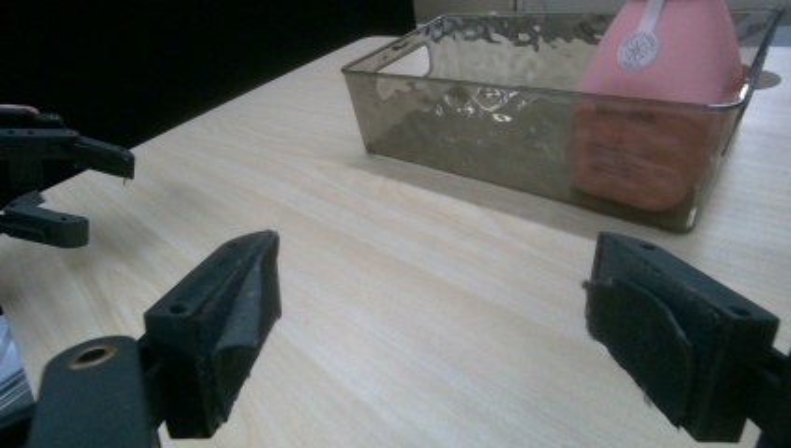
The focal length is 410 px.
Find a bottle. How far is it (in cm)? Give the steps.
Position in the image: (666, 58)
Edges: (586, 67), (717, 123)
Apparent size = √((717 - 586)² + (123 - 67)²) = 142 px
True size ≈ 6.7 cm
Depth = focal length × true size / apparent size = 410 × 6.7 / 142 = 19.3 cm
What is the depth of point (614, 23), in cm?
20.4
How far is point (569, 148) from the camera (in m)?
0.234
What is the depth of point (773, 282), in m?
0.194
